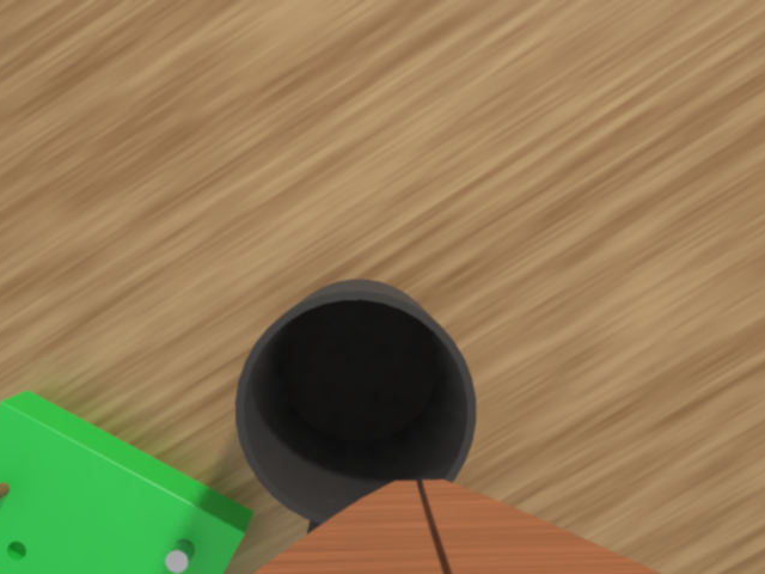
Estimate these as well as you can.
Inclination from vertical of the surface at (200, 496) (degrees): 0°
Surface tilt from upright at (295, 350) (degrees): 90°
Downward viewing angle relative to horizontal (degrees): 87°
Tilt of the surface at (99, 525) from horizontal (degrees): 0°
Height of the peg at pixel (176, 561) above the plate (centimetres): 1.2 cm
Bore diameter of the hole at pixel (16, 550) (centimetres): 0.9 cm
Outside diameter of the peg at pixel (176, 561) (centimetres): 1.0 cm
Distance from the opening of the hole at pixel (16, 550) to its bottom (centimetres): 0.6 cm
